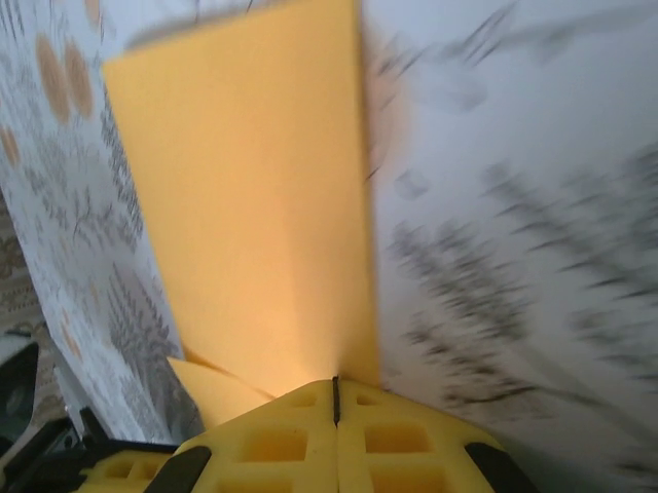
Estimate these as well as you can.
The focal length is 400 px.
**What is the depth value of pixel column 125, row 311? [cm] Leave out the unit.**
21.8

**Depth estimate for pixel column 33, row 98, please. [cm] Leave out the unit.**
22.8

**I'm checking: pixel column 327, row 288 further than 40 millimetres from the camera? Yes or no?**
Yes.

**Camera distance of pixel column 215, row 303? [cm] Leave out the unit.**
13.0

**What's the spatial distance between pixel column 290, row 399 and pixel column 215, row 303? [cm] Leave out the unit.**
5.9

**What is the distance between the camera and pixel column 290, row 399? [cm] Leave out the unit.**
8.0

